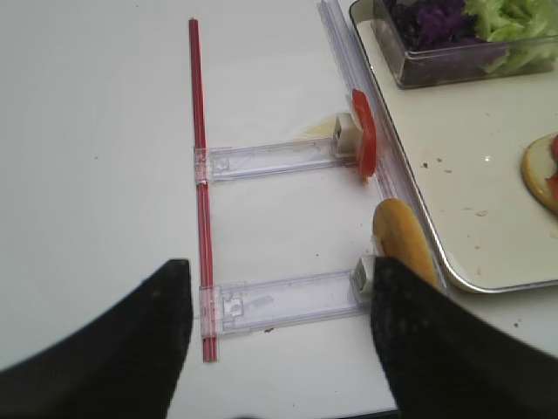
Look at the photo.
What's the z-distance of the point at (x=380, y=131) from the camera?
Answer: 418 mm
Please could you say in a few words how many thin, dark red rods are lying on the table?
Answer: One red rod
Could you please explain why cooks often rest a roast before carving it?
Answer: Resting helps the meat retain more of its juices when it is cut.
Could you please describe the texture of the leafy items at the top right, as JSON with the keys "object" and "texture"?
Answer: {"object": "leafy items", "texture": "ruffled"}
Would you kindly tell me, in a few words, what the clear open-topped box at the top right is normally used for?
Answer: Holding or storing things
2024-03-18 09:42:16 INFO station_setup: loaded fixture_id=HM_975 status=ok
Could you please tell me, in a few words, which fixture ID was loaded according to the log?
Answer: HM_975
For the point at (x=332, y=192) and the point at (x=310, y=327), whose distance to the camera is larger?
Answer: the point at (x=332, y=192)
